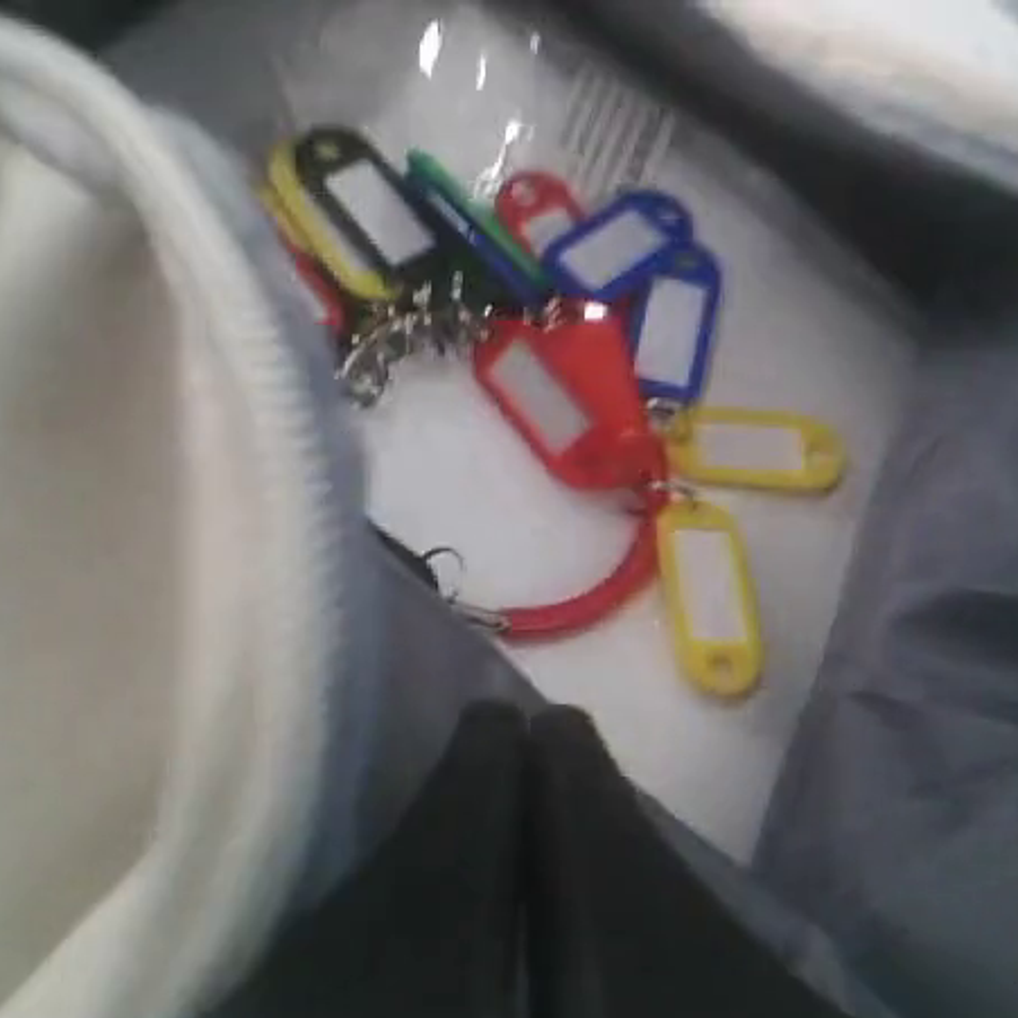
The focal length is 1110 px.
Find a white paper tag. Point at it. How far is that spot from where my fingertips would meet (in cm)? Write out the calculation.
Where the fingertips would meet: at (522, 787), depth ≈ 12.0 cm
White paper tag: at (391, 226), depth ≈ 25.6 cm
Forward = object depth − fingertip depth = 25.6 − 12.0 = 13.6 cm
Right of the fingertips ≈ -3.1 cm
Down from the fingertips ≈ -9.3 cm
Straight-line distance = √(forward² + right² + down²) = √(13.6² + (-3.1)² + (-9.3)²) = 16.8 cm
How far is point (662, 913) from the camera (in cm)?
7.9
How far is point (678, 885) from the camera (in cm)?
8.3
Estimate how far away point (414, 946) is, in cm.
7.3
